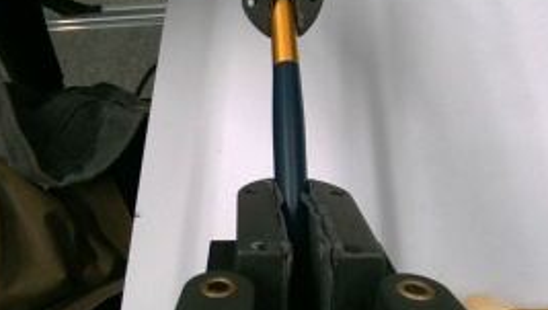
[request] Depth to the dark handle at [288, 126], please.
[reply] Approx. 114mm.
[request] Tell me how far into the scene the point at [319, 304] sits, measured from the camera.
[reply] Approx. 82mm.
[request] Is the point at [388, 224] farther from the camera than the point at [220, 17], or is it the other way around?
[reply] The point at [220, 17].
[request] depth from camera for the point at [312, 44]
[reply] Approx. 300mm.
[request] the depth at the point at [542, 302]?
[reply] Approx. 205mm.
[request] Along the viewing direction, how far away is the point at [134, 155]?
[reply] Approx. 350mm.
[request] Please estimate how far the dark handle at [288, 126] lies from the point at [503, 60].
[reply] Approx. 223mm.
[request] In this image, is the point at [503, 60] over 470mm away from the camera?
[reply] No.
